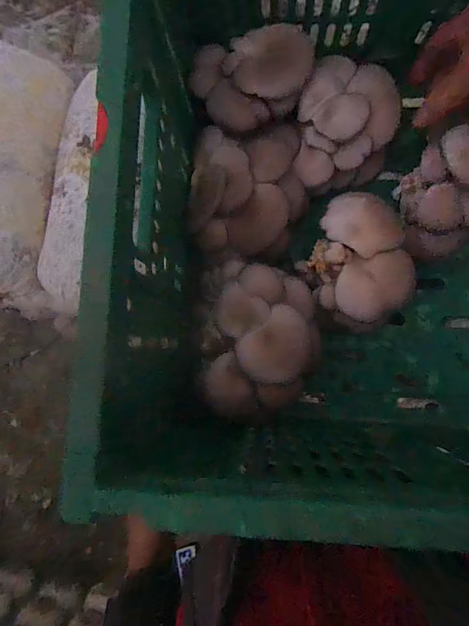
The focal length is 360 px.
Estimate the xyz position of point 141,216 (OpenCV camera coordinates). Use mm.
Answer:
(-57, -60, 225)

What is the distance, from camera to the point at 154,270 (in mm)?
254

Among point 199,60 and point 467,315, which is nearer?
point 199,60

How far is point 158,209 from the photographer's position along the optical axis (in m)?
0.259

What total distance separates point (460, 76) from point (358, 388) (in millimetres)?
283

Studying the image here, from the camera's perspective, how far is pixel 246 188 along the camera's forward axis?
12.47 inches

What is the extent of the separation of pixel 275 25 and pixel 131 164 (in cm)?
23.3

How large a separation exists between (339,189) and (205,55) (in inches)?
7.13

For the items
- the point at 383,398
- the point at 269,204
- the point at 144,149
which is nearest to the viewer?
the point at 144,149

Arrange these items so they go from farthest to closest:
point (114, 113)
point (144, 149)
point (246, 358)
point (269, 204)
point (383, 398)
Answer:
point (383, 398) > point (269, 204) > point (246, 358) > point (144, 149) > point (114, 113)

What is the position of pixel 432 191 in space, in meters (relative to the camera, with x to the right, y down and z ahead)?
(0.167, -0.103, 0.306)

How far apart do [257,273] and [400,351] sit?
0.189 m

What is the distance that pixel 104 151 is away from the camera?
0.188 m

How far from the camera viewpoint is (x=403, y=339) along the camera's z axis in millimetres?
376

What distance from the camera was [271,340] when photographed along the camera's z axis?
0.279 meters

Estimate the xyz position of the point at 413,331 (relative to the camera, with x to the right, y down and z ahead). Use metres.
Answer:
(0.186, 0.019, 0.377)

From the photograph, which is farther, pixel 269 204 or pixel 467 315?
pixel 467 315

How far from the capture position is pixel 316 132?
34.5 cm

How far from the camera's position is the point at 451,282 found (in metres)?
0.378

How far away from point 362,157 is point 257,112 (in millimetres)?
108

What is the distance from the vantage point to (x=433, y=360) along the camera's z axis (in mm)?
374

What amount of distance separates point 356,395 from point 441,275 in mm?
154

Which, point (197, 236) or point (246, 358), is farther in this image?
point (197, 236)
